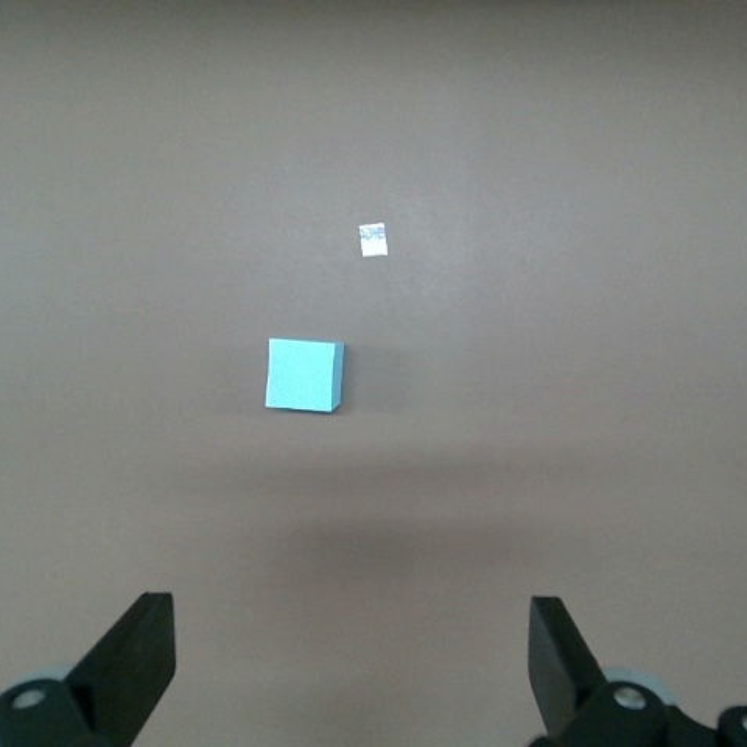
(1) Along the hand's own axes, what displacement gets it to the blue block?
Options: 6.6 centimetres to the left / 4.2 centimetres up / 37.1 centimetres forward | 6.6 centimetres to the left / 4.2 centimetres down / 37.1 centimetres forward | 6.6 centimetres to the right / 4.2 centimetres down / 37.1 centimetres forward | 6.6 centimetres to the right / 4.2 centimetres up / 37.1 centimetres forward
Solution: 6.6 centimetres to the left / 4.2 centimetres up / 37.1 centimetres forward
